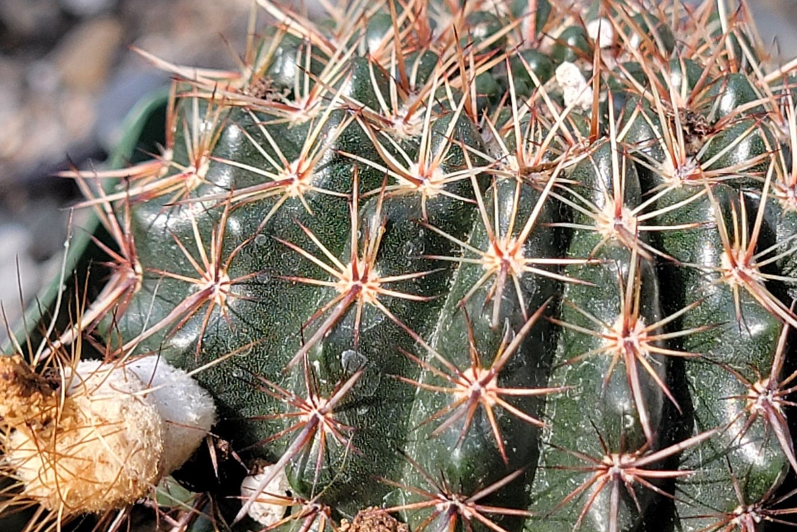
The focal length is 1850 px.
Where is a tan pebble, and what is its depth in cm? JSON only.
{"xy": [88, 54], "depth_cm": 29.3}
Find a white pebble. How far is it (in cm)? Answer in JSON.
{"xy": [175, 407], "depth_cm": 14.5}
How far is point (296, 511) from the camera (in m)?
0.146
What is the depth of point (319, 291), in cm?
14.6
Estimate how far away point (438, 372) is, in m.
0.139
